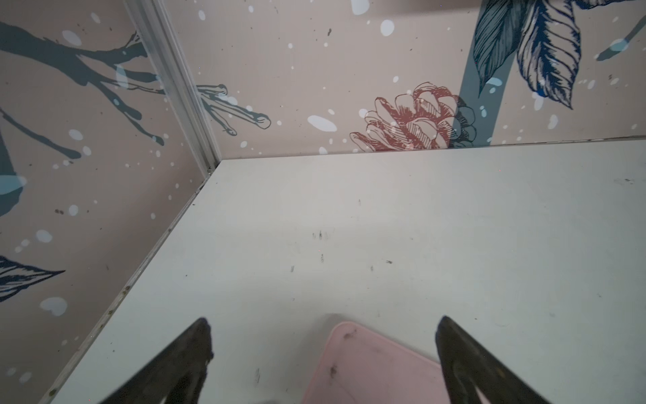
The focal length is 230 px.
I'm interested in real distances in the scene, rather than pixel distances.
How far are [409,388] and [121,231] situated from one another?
0.416m

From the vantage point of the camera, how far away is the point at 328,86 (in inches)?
17.83

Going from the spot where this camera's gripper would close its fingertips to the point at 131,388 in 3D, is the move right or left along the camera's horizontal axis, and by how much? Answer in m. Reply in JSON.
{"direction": "left", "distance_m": 0.051}

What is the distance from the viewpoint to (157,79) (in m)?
0.413

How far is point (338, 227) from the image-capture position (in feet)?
1.085

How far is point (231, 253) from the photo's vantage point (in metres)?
0.312

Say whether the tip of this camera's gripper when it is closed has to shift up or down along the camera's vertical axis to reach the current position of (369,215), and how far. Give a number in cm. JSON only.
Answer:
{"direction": "up", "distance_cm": 2.4}

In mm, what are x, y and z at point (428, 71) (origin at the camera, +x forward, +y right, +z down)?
(432, 205, -224)

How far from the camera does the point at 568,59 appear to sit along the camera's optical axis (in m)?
0.410

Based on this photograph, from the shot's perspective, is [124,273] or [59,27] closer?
[59,27]

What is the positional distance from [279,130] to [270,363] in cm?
41.2

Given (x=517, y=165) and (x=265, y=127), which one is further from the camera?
(x=265, y=127)

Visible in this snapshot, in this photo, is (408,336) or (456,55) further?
(456,55)

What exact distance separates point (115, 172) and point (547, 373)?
0.544 m

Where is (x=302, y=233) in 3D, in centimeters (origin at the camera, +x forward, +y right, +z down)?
(32.9, -2.7, 4.9)

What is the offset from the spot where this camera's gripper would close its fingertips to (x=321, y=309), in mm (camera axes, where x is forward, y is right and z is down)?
(151, 1, 63)

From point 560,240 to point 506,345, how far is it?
0.556ft

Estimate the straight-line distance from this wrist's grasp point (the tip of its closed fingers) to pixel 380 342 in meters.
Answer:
0.126

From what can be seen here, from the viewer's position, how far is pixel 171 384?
0.071 m

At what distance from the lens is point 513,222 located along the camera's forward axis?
311 millimetres

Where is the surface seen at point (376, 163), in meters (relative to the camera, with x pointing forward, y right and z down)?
(0.447, 0.108, -0.062)

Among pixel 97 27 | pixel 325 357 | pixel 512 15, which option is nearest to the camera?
pixel 325 357

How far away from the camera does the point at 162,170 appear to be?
42.1 cm

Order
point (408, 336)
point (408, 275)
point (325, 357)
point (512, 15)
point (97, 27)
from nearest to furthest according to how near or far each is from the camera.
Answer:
point (325, 357) → point (408, 336) → point (408, 275) → point (97, 27) → point (512, 15)

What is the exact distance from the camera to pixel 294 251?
304 mm

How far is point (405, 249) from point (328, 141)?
0.302 m

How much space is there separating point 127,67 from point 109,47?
0.029 m
